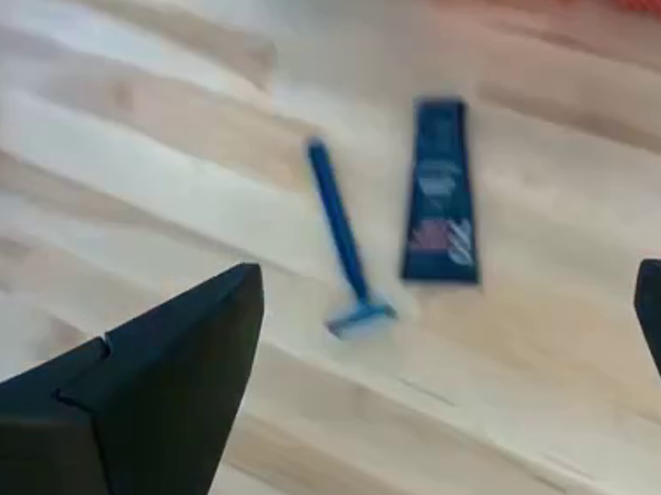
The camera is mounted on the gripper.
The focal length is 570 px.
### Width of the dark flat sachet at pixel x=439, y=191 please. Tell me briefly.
34 mm, roughly.

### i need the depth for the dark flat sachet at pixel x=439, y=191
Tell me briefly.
Depth: 310 mm.

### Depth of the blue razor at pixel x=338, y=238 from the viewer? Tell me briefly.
About 334 mm from the camera.

